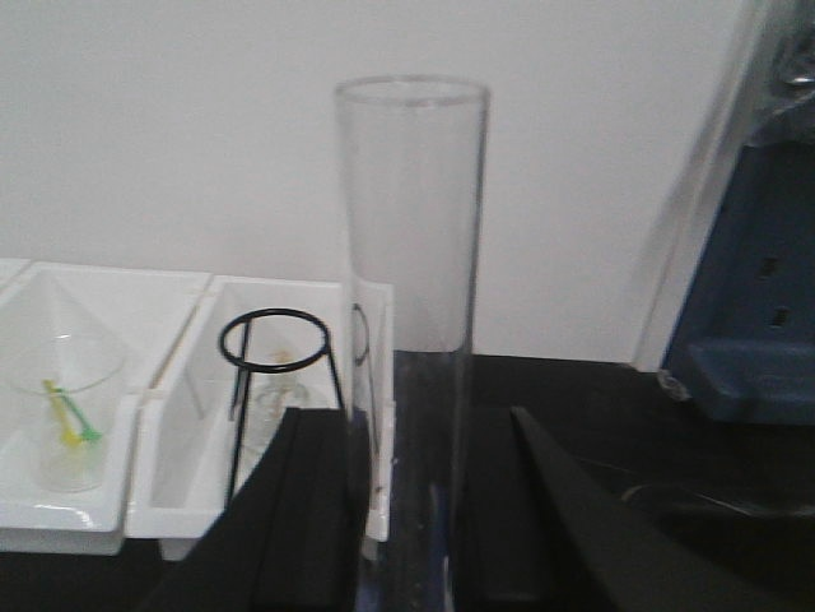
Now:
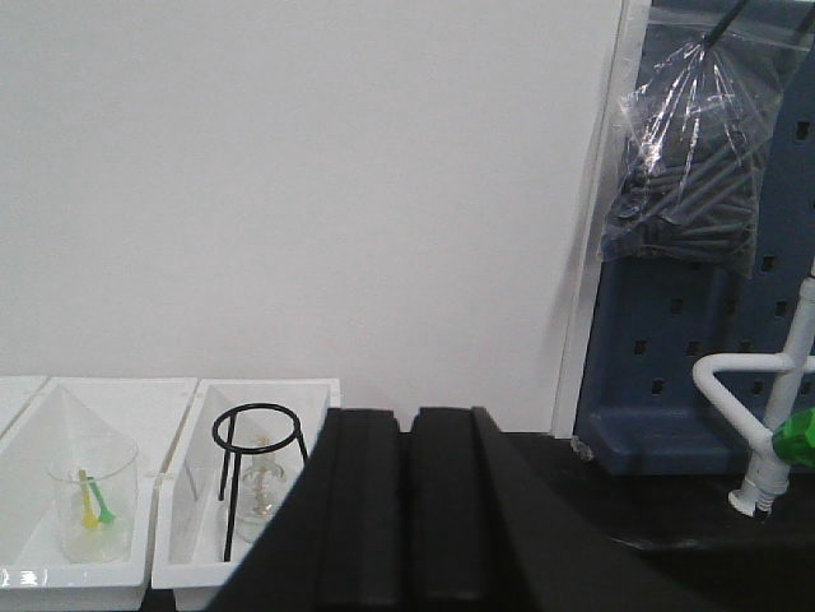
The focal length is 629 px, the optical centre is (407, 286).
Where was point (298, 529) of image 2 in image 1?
on the gripper
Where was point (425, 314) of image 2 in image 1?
[494, 209]
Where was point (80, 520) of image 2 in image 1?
[57, 437]
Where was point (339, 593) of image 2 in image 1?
on the gripper
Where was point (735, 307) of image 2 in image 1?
out of view
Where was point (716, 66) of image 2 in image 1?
out of view
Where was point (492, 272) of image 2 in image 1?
[586, 158]
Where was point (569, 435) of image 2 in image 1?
[656, 368]
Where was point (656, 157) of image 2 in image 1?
out of view
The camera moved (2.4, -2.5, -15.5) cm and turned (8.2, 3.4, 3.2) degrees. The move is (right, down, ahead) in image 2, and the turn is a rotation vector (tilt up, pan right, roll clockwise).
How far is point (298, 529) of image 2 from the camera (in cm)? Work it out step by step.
Same point in image 1: it moves with the camera, so can't triangulate
Depth by eye ≈ 8.2 cm
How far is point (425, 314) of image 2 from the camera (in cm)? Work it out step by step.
Same point in image 1: (494, 209)
Lens distortion: small
Without the rotation = (494, 209) rotated by (-8.2, -3.4, -3.2) degrees = (454, 296)
Disparity in x = 454 - 425 = 29 px
Pixels from centre = 454 - 407 = 47 px
Depth = (focal length × move right - pixels from centre × move ahead) / disparity = (629 × 2.4 - 47 × (-15.5)) / 29 = (1509.6 - (-728.5)) / 29 = 2238.1 / 29 = 77.2 cm
